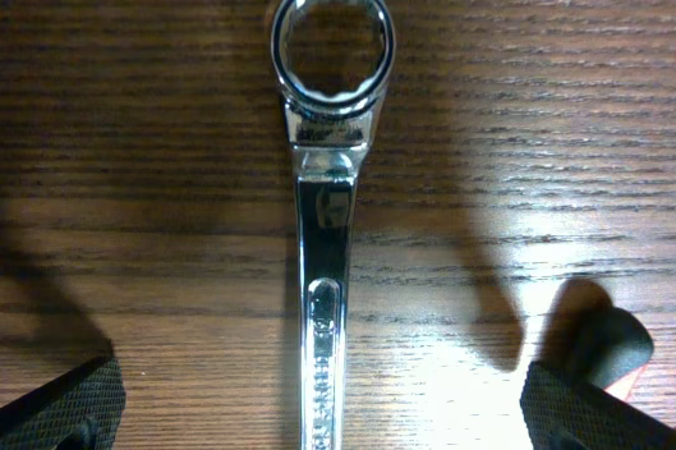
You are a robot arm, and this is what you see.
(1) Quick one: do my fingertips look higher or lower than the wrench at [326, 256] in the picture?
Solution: In the picture, the fingertips appear lower than the wrench at [326, 256].
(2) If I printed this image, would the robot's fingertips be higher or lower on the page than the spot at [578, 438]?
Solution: In the image, the robot's fingertips appear higher than the spot at [578, 438].
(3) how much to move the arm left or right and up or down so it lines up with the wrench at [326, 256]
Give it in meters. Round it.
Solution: Go 0.00m right and 0.03m up.
